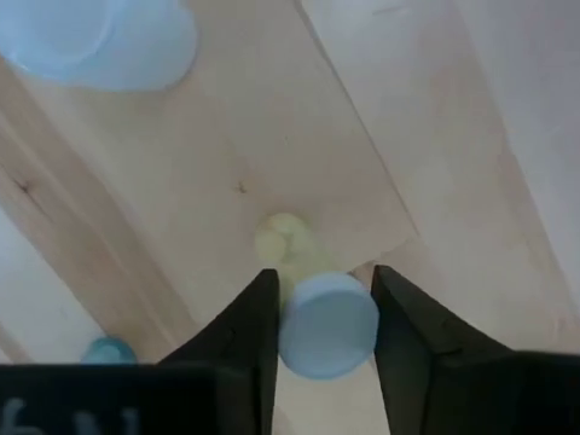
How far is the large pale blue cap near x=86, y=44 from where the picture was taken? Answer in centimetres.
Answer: 7.9 cm
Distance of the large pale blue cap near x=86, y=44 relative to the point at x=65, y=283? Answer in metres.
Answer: 0.114 m
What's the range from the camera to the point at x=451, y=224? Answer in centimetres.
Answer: 15.8 cm
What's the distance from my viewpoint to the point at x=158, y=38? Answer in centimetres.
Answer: 9.9 cm
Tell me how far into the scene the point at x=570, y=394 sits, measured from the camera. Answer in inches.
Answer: 1.4 in
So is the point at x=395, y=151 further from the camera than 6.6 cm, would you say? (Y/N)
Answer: Y
